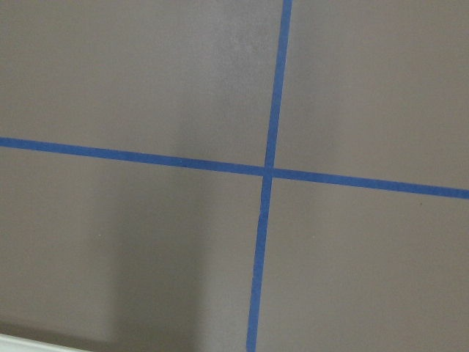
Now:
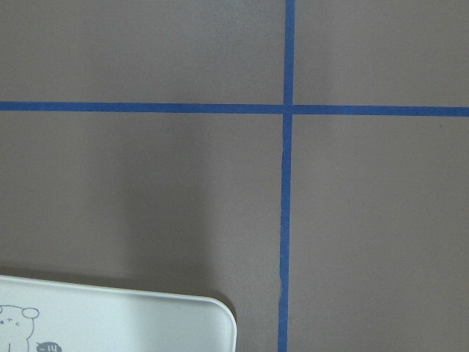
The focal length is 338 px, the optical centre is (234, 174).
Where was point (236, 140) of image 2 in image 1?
[213, 199]
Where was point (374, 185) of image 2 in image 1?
[350, 257]
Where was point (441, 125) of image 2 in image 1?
[420, 202]
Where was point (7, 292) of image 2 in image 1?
out of view
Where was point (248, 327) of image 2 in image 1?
out of view
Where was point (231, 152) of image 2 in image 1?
[206, 211]
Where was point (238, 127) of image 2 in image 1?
[216, 186]
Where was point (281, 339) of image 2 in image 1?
out of view
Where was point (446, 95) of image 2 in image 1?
[427, 173]
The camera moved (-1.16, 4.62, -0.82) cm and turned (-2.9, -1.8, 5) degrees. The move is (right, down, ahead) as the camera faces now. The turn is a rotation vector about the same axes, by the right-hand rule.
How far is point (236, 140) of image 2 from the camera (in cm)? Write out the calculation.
In image 1: (213, 199)
Lens distortion: small
Without the rotation = (213, 199) rotated by (2.9, 1.8, -5) degrees = (225, 183)
Shift in y = 183 - 140 = 43 px
Pixels from centre = 183 - 174 = 9 px
Depth = (focal length · move down - pixels from centre · move ahead) / shift = (338 · 4.62 - 9 · (-0.82)) / 43 = (1561.56 - (-7.38)) / 43 = 1568.94 / 43 = 36.5 cm
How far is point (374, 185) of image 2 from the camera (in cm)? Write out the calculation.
In image 1: (350, 257)
Lens distortion: small
Without the rotation = (350, 257) rotated by (2.9, 1.8, -5) degrees = (367, 229)
Shift in y = 229 - 185 = 44 px
Pixels from centre = 229 - 174 = 55 px
Depth = (focal length · move down - pixels from centre · move ahead) / shift = (338 · 4.62 - 55 · (-0.82)) / 44 = (1561.56 - (-45.1)) / 44 = 1606.66 / 44 = 36.5 cm
